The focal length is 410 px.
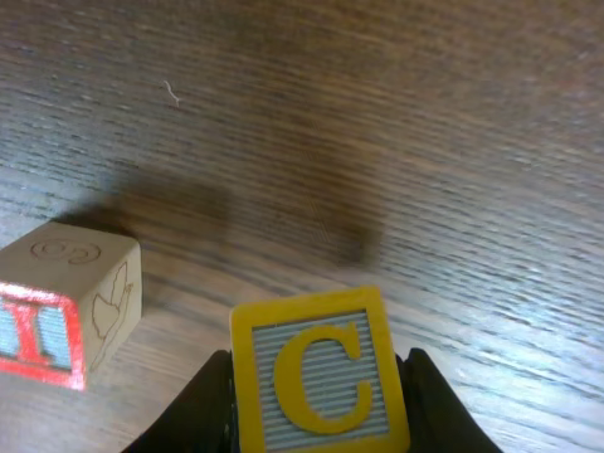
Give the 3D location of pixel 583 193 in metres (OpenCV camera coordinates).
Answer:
(0.067, -0.008, 0.097)

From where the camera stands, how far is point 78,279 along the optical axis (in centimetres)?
9.8

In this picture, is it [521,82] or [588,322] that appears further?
[588,322]

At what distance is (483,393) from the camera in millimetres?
127

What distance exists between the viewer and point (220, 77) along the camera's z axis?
0.10m

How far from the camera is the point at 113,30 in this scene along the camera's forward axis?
94 millimetres

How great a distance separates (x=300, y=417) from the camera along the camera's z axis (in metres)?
0.08

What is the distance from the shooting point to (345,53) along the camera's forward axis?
9.0cm

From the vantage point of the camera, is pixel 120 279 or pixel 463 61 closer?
pixel 463 61

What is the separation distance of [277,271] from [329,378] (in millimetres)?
43

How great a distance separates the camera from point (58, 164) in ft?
0.36

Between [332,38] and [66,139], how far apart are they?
0.245 ft

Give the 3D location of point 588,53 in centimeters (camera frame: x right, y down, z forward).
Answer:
(5.9, -3.6, 8.5)

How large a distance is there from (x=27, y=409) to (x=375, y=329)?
0.517ft

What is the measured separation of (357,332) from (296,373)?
1.5 centimetres

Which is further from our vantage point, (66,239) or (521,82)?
(66,239)

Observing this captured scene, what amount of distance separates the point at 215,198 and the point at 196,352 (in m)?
0.06

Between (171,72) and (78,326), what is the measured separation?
6.4 cm

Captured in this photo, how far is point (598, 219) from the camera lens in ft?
0.33

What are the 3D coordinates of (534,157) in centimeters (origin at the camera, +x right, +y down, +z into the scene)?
(5.4, -1.6, 9.5)

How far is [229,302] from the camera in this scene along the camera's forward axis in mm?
125
